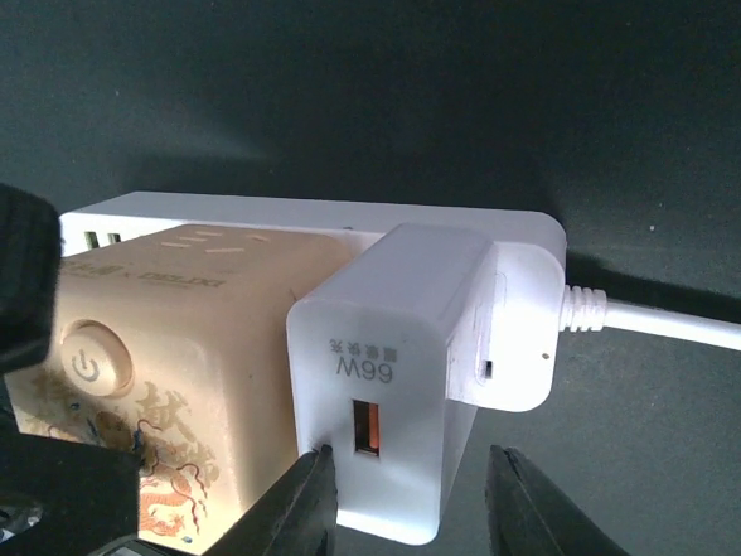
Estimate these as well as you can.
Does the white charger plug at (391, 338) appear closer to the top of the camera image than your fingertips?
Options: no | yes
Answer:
yes
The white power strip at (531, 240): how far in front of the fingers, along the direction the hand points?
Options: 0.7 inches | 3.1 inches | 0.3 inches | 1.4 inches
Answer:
1.4 inches
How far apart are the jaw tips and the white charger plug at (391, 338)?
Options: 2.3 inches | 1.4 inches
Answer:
1.4 inches
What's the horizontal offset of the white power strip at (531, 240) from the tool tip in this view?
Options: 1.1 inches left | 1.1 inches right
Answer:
1.1 inches right
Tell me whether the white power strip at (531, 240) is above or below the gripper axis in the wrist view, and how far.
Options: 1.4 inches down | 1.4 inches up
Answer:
1.4 inches up
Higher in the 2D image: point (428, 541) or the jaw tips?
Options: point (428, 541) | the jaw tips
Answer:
the jaw tips
